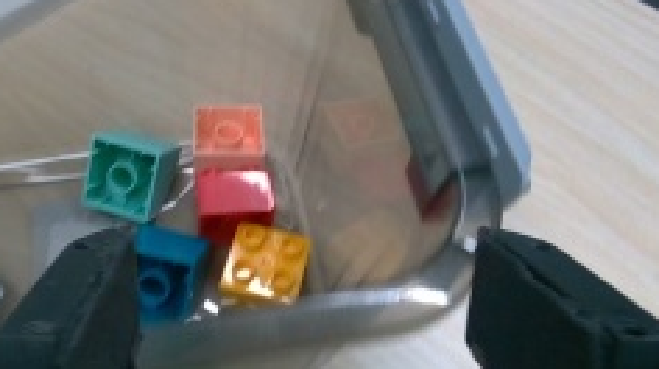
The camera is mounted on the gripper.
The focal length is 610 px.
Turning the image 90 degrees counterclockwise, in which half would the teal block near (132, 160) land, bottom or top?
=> bottom
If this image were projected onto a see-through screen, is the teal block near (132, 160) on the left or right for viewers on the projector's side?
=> left
